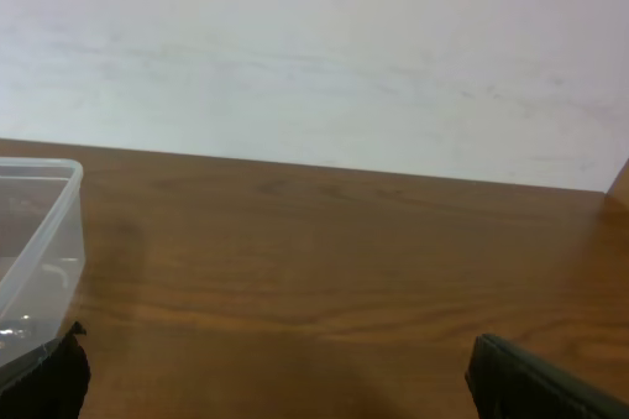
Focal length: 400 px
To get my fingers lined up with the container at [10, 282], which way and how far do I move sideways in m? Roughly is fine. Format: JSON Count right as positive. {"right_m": -0.14}
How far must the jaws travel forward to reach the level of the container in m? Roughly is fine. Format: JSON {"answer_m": 0.11}
